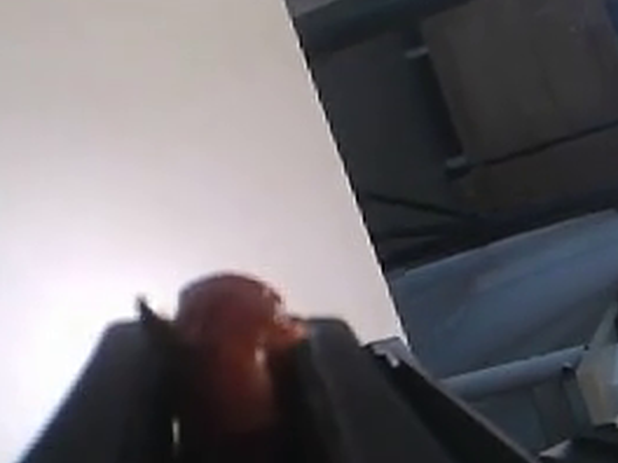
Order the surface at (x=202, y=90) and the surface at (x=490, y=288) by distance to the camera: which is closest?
The surface at (x=202, y=90).
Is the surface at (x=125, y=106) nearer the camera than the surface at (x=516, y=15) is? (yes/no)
Yes.
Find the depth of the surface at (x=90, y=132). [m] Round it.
0.63 meters.
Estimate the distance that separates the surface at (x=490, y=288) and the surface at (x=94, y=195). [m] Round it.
1.93 meters.
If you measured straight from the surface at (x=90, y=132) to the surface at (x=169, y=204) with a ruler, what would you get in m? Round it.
0.08 meters.
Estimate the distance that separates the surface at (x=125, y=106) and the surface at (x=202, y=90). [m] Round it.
0.12 meters.
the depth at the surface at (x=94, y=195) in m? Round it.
0.61 meters.
